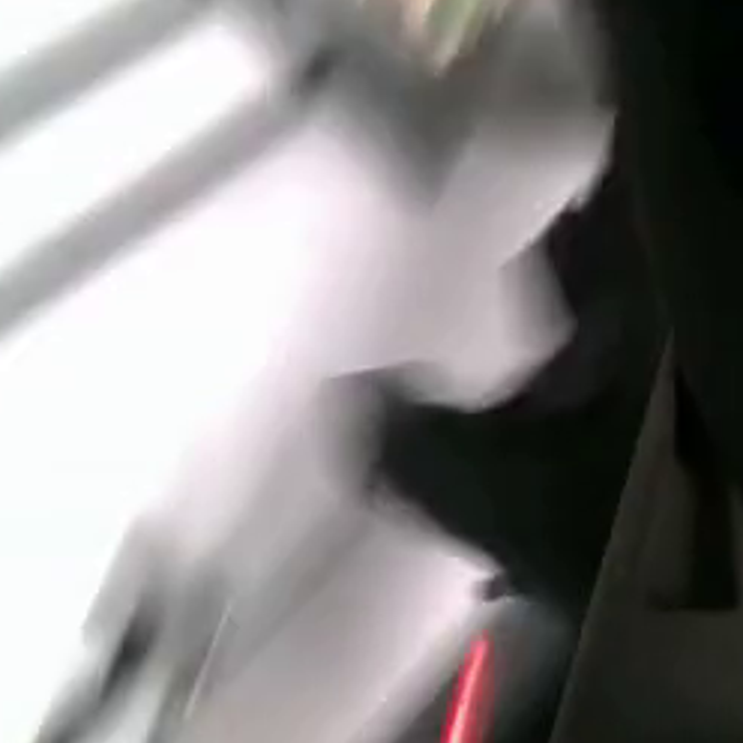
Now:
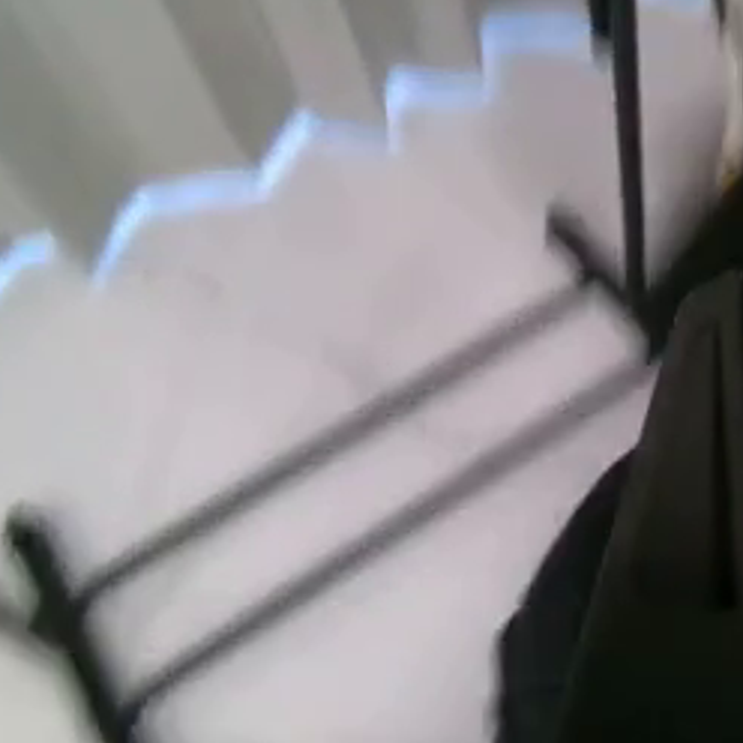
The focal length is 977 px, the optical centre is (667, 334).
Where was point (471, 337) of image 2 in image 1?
[53, 39]
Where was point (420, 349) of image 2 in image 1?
out of view
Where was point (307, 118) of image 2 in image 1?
out of view
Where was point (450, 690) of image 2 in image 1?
[71, 533]
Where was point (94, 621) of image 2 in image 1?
out of view
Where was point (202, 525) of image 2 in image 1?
out of view
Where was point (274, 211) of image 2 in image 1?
out of view
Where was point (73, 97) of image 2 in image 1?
out of view
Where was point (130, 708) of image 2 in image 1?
out of view
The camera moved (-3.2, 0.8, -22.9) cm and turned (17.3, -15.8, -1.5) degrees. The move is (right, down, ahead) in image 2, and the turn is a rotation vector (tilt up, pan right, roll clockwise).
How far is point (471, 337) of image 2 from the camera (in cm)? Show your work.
In image 1: (53, 39)
Lens distortion: too large to triangulate
Depth: about 123.1 cm
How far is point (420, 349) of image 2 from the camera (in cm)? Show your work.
In image 1: out of view, so can't triangulate
Depth: about 121.8 cm
